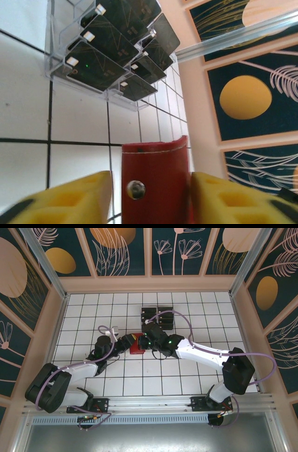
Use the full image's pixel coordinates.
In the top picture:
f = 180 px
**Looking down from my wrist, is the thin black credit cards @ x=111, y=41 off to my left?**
yes

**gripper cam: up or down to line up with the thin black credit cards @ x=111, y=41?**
Nudge it up.

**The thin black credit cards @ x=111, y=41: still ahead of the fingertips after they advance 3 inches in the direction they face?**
yes

